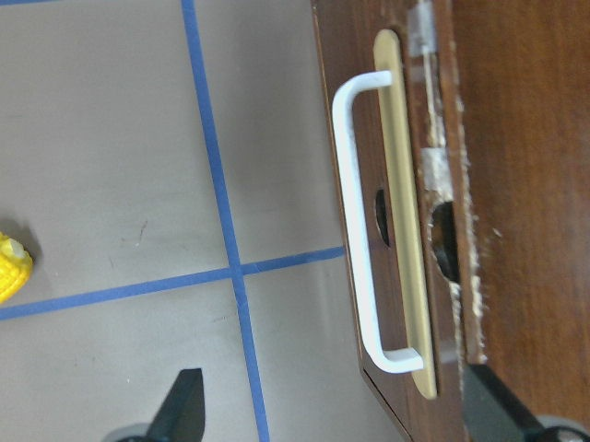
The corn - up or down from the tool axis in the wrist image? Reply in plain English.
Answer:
Go up to aim at the corn.
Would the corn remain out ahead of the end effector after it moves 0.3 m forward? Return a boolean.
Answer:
False
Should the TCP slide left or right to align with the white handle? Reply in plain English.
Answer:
Easy: right.
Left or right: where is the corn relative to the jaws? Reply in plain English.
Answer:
My answer: left.
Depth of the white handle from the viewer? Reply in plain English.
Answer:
Roughly 0.243 m from the viewpoint.
